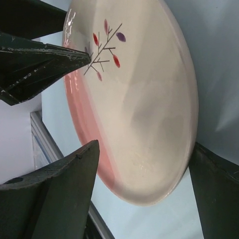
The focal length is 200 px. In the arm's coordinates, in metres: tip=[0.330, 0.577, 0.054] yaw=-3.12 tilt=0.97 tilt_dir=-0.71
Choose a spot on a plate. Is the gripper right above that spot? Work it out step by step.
Plate: at (142, 99)
Going straight down, the gripper lands at: (157, 137)
Gap right in the picture ≈ -0.016 m
Gap up in the picture ≈ 0.029 m
Picture right, in the arm's axes = (cos(yaw), sin(yaw)) = (cos(-3.12), sin(-3.12)) = (-1.000, -0.022)
Picture up, in the arm's axes = (-sin(yaw), cos(yaw)) = (0.022, -1.000)
Move = gap right × picture right + gap up × picture up = -0.016 × (-1.000, -0.022) + 0.029 × (0.022, -1.000) = (0.017, -0.029) m
Goal = tip + move = (0.330, 0.577) + (0.017, -0.029) = (0.347, 0.548) m
Length of the move = √(0.017² + (-0.029)²) = 0.034 m
Lined up (within 0.02 m)? 0.034 ≥ 0.02, so no
